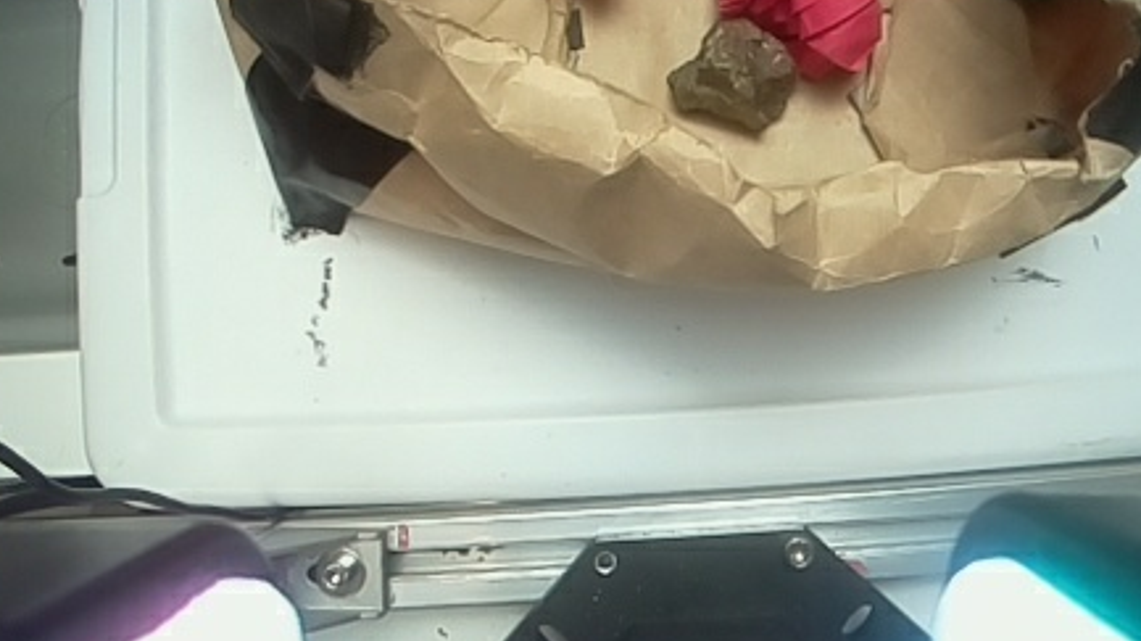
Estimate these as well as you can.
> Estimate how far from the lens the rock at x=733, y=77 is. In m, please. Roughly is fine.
~0.28 m.
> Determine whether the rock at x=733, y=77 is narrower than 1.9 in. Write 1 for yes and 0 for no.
1
